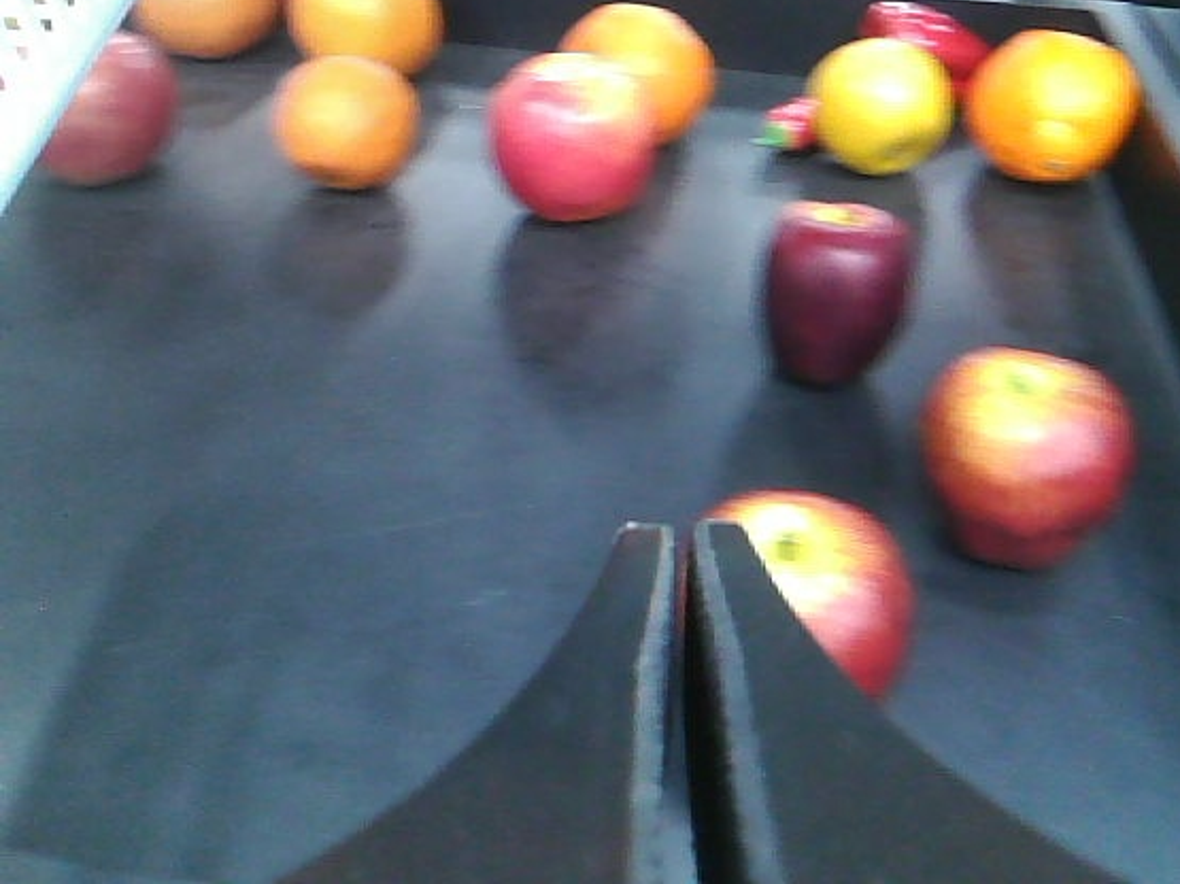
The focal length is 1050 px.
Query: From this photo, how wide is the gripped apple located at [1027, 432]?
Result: 0.075 metres
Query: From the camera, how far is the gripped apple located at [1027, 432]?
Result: 0.379 metres
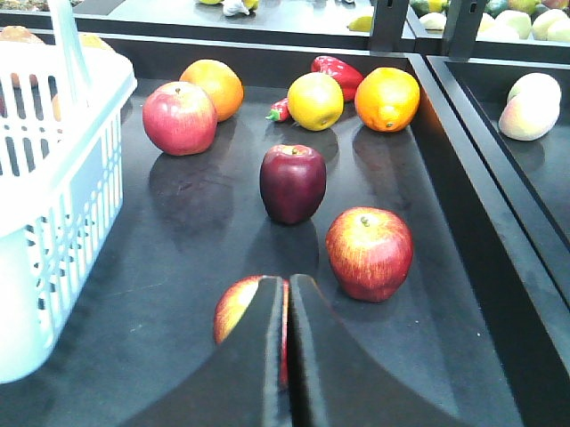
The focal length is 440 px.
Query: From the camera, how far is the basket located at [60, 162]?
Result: 0.267 metres
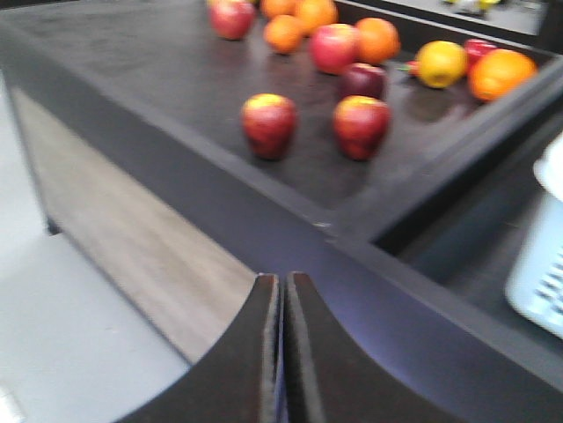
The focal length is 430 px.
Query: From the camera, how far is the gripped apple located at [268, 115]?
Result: 0.558 metres
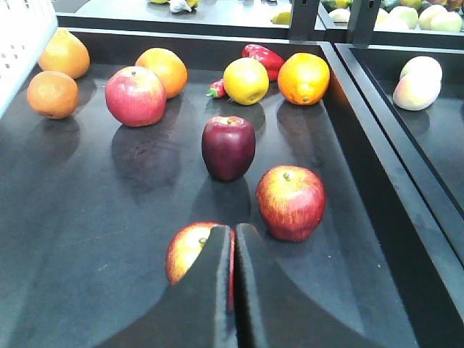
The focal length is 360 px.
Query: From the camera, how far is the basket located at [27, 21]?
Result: 0.450 metres
